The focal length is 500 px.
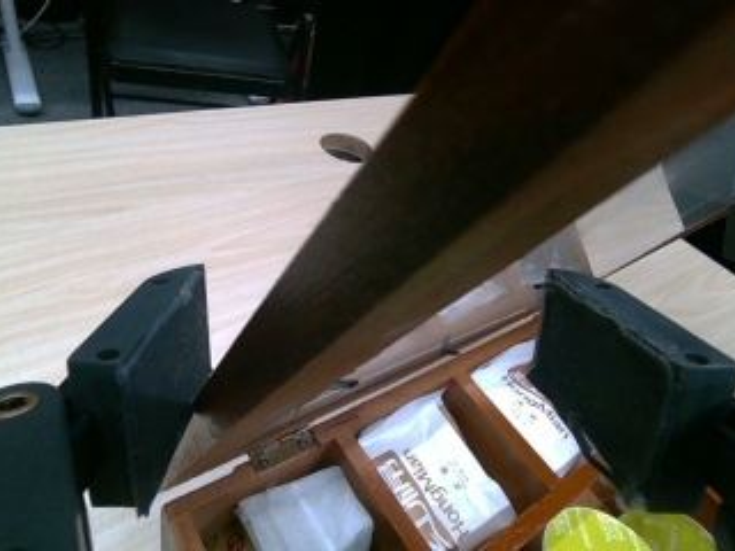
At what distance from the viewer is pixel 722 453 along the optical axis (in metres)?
0.068

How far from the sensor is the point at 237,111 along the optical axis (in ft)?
1.446

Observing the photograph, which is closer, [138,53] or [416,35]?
[138,53]

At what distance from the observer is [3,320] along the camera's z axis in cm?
22.8

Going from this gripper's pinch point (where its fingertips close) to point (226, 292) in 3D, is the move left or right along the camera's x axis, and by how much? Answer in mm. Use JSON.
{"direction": "left", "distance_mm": 83}

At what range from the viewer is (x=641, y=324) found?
0.079 metres

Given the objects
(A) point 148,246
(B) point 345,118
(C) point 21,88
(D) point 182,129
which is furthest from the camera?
(C) point 21,88

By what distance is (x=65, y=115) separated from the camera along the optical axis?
135.8cm

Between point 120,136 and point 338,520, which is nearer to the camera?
point 338,520

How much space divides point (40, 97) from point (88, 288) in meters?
1.479

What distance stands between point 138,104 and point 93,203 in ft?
4.273

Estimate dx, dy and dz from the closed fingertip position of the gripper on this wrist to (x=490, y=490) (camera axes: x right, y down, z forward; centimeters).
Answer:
(4.6, 7.7, 8.5)

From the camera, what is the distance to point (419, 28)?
1.471 m

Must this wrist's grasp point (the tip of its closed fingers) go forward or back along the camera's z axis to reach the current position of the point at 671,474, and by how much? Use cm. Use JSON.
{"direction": "back", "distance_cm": 4.1}

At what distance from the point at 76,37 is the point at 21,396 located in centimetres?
210.4

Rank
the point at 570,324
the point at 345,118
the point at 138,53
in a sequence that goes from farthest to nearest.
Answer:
the point at 138,53 → the point at 345,118 → the point at 570,324

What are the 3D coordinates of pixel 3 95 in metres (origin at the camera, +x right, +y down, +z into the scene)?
(-1.052, -0.522, 1.346)

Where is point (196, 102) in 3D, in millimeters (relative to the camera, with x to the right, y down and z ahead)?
(-449, -454, 1266)

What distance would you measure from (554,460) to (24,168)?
0.349m

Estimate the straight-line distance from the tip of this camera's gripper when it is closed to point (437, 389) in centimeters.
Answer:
11.2

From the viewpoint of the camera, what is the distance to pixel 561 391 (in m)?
0.089

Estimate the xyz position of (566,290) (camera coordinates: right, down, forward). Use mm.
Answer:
(34, 3, 89)

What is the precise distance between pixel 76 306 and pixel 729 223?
29.3cm

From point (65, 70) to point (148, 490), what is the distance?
1868mm

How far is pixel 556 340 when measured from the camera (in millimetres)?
90

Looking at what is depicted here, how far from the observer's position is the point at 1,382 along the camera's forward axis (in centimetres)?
20.7
